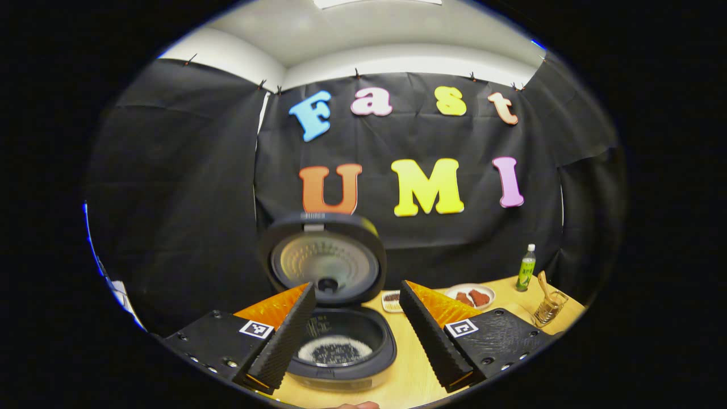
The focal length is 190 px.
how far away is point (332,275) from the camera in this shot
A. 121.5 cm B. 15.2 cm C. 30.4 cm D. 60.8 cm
C
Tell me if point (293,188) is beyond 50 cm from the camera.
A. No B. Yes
B
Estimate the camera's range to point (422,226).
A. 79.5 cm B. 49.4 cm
A
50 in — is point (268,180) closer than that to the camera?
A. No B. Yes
B
